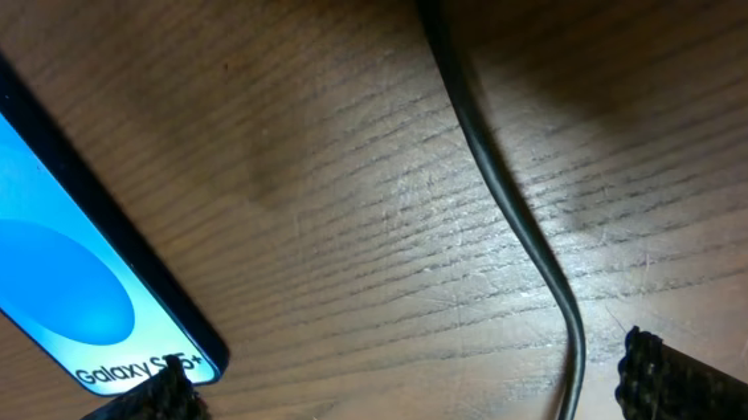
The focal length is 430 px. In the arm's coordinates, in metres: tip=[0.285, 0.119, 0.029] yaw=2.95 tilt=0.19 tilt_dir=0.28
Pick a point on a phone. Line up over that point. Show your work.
Phone: pixel (72, 276)
Spot straight below the gripper: (417, 282)
Offset right in the image ≈ -0.117 m
Offset up in the image ≈ -0.006 m
Image right, in the arm's axes = (cos(yaw), sin(yaw)) = (cos(2.95), sin(2.95)) = (-0.982, 0.190)
Image up, in the arm's axes = (-sin(yaw), cos(yaw)) = (-0.190, -0.982)
Move = offset right × image right + offset up × image up = -0.117 × (-0.982, 0.190) + (-0.006) × (-0.190, -0.982) = (0.116, -0.016) m
New position = tip + move = (0.285, 0.119) + (0.116, -0.016) = (0.401, 0.103) m
Distance to move = √(0.116² + (-0.016)²) = 0.117 m
Lined up already (within 0.02 m)? 0.117 ≥ 0.02, so no
